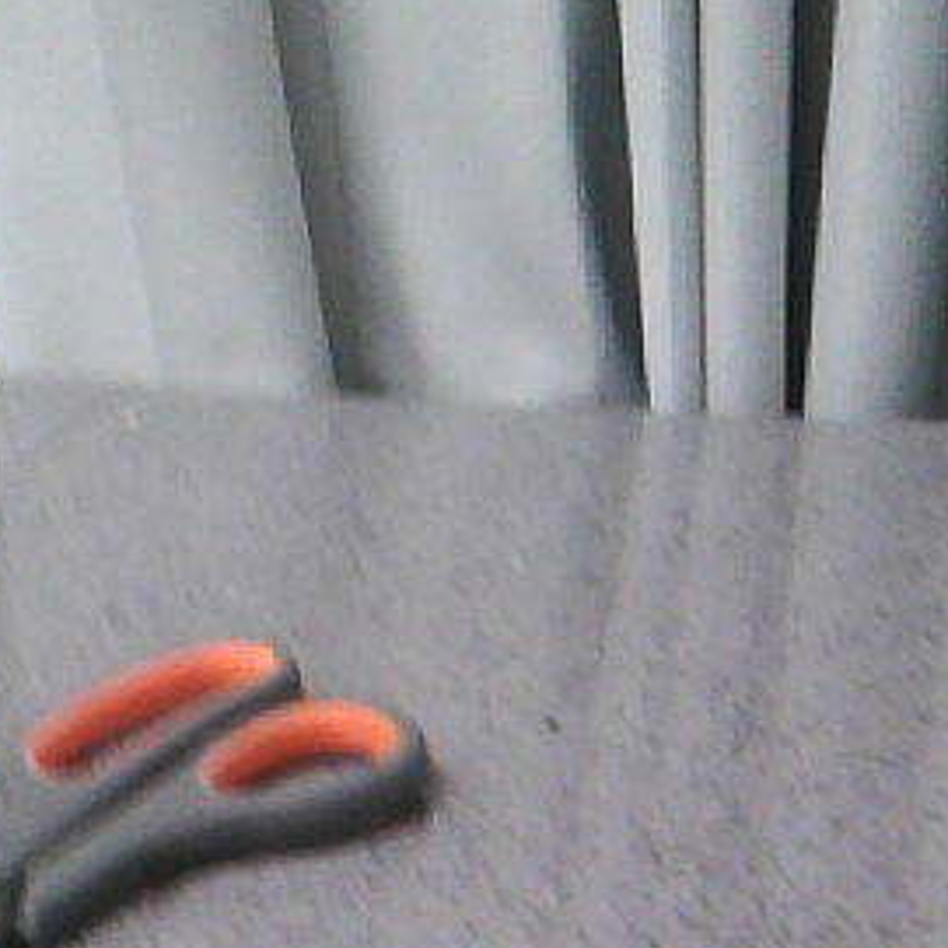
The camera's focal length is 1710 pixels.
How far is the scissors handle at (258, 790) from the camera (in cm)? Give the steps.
Physical span ≈ 8.2 cm
Opposite edges: (26, 874), (418, 734)
Span in the image = √((418 − 26)² + (874 − 734)²) = 416 px
Depth = focal length × physical span / span in the image = 1710 × 8.2 / 416 = 33.7 cm
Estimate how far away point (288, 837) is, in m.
0.323
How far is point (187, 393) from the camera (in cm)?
61.9
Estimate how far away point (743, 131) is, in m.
0.594
